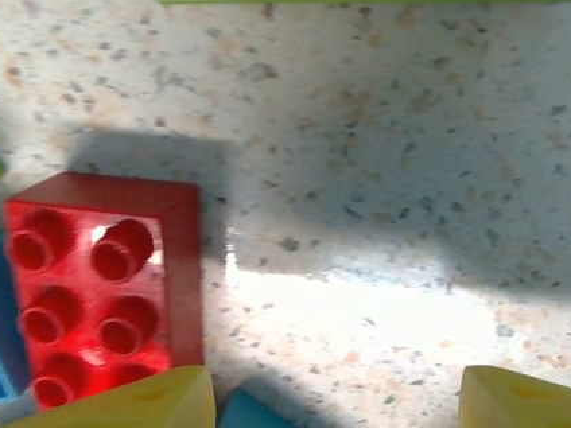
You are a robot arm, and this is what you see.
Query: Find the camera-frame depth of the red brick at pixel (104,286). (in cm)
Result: 10.5 cm.
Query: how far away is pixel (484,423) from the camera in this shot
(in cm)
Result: 7.9 cm.
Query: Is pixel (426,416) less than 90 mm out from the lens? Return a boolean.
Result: False
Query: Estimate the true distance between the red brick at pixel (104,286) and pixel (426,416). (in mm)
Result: 78 mm.
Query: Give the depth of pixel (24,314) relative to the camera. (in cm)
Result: 10.7 cm.
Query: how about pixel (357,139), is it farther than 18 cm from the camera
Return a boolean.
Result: False
